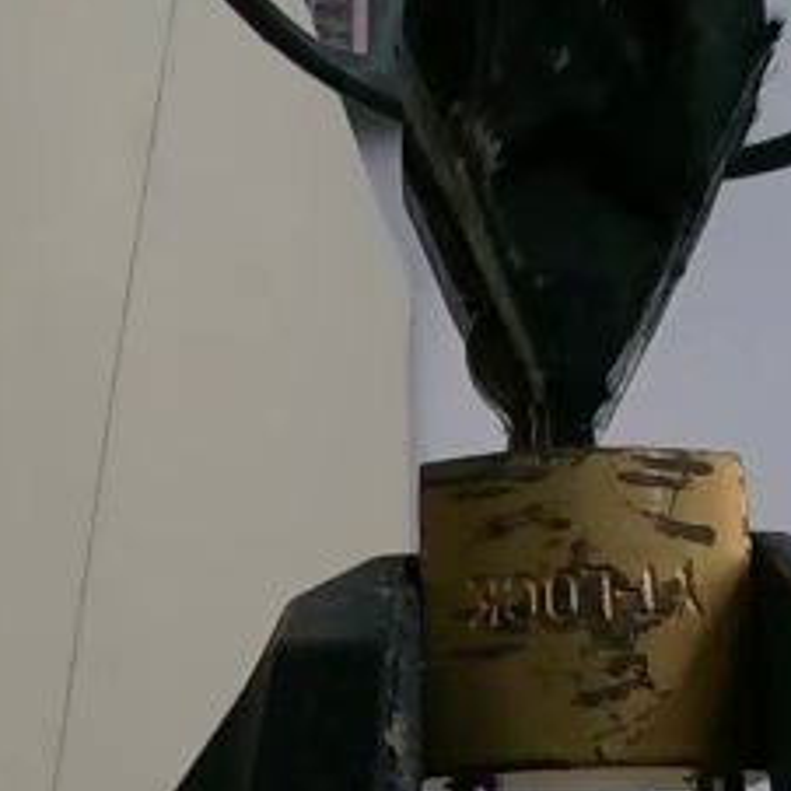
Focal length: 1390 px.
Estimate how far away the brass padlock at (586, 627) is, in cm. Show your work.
Physical size ~ 2.2 cm
Opposite edges: (584, 449), (589, 771)
Size in the image = sqrt((589 - 584)**2 + (771 - 449)**2) = 322 px
Depth = focal length * physical size / size in the image = 1390 * 2.2 / 322 = 9.5 cm
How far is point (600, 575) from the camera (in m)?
0.09
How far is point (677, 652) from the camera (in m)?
0.09
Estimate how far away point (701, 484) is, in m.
0.10
